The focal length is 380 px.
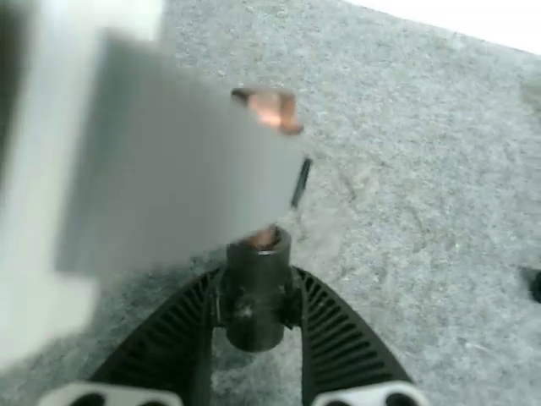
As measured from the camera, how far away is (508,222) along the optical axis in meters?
0.221

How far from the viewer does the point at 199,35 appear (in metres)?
0.322

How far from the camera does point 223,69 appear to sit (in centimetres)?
29.2

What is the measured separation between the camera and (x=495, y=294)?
0.190 m

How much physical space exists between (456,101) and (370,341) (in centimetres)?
25.9

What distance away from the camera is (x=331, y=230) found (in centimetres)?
20.5

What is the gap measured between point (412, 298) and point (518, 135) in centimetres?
16.8

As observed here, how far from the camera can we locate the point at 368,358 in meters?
0.084

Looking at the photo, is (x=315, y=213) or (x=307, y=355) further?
(x=315, y=213)

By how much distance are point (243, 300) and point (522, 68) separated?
1.139ft

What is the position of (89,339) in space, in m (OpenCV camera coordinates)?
(-0.079, 0.056, 0.158)

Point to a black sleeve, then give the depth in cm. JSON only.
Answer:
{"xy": [254, 297], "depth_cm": 10.6}

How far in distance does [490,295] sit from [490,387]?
0.045 meters

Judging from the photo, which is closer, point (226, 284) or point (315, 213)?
point (226, 284)

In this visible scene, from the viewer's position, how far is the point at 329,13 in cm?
36.7

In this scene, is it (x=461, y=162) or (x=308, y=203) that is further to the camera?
(x=461, y=162)

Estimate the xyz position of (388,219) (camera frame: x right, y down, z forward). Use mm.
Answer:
(61, 9, 214)

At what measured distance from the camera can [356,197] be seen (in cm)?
22.2
